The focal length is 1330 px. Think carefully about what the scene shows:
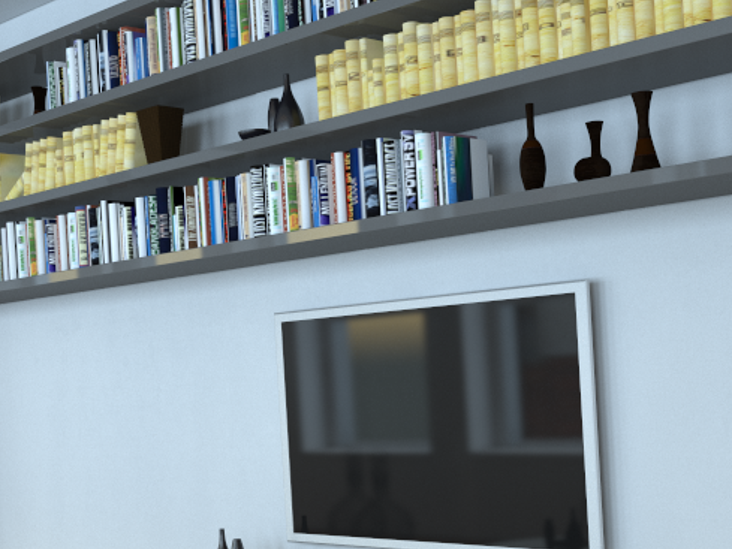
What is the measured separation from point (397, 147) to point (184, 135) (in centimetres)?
145

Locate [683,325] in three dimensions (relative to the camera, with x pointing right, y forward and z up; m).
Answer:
(0.86, 3.65, -0.14)

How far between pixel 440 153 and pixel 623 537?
120cm

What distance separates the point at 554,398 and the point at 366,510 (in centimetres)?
85

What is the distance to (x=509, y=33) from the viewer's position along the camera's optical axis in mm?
3670

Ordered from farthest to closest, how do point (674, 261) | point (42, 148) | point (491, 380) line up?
1. point (42, 148)
2. point (491, 380)
3. point (674, 261)

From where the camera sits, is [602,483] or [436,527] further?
[436,527]

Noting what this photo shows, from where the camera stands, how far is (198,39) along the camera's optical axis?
4507mm

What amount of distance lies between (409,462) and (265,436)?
749 millimetres

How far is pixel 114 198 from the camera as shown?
5.11 meters

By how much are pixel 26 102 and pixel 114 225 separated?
4.35ft

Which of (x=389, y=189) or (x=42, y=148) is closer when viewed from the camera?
(x=389, y=189)

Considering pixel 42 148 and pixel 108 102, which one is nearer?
pixel 108 102

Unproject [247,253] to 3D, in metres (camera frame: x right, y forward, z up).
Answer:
(-0.39, 4.34, 0.07)

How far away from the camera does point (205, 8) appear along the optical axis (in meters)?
4.52

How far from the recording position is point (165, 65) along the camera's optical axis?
4.64m

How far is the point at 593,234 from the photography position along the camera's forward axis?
385 centimetres

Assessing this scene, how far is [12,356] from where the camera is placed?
5.96 m

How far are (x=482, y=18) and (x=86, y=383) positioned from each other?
2639 mm

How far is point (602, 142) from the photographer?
3.84m

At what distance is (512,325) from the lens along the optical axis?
3.96 meters

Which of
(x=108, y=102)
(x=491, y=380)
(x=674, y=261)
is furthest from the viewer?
(x=108, y=102)

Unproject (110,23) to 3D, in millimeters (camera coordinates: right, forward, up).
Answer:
(-926, 4842, 904)
